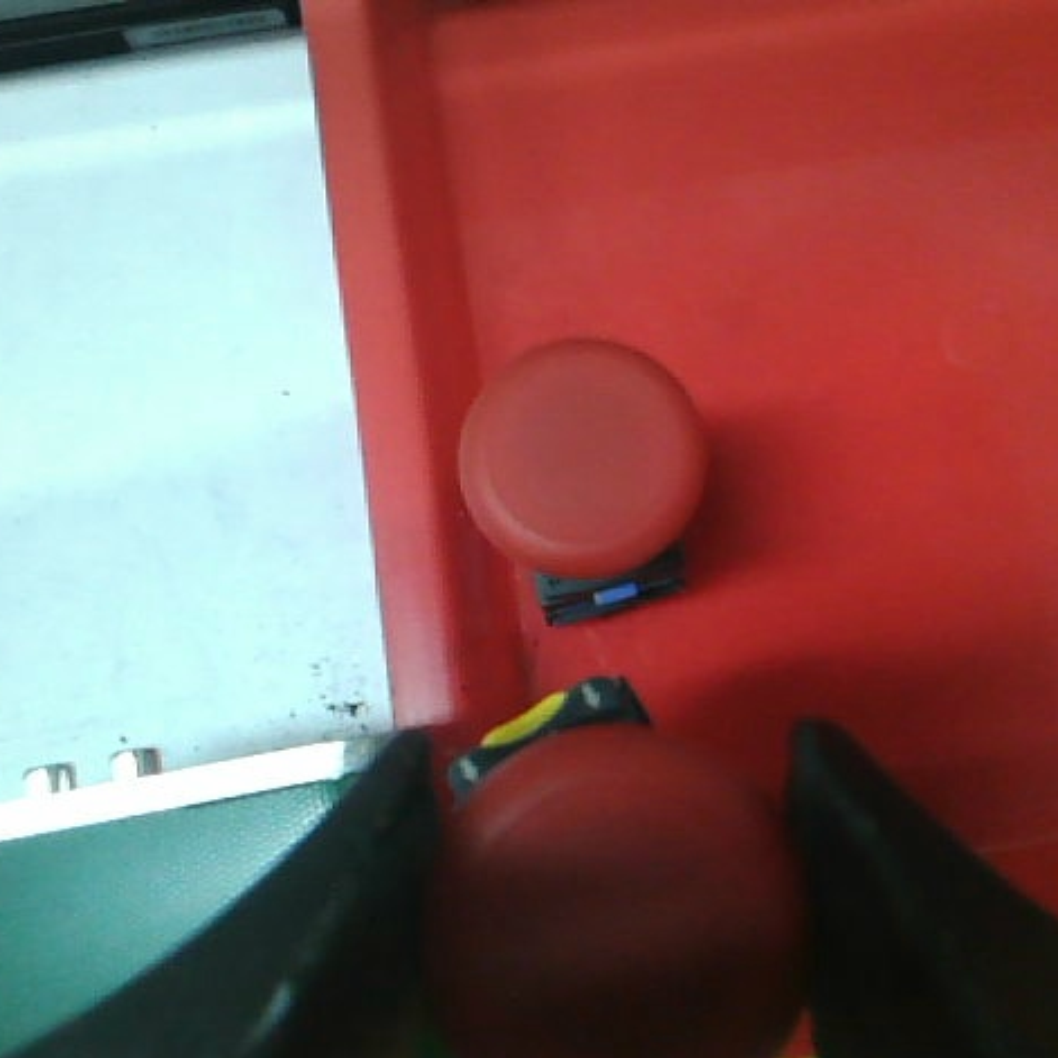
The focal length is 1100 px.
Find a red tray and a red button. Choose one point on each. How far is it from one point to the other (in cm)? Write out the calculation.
Red tray: pixel (976, 268), depth ≈ 25.3 cm
Red button: pixel (585, 448), depth ≈ 16.6 cm
Gap in the image plane ≈ 9.8 cm
Depth gap = 25.3 - 16.6 = 8.7 cm
Distance = √(gap in the image plane² + depth gap²) = √(9.8² + 8.7²) = 13.1 cm
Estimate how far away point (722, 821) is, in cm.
10.1
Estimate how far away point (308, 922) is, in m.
0.078
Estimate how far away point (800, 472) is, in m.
0.243
